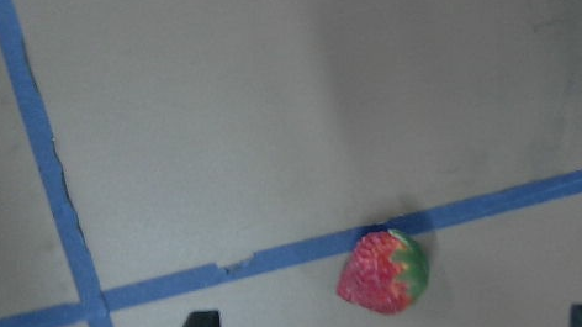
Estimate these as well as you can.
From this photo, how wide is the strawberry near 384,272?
0.032 m.

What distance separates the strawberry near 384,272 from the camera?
0.219 m.

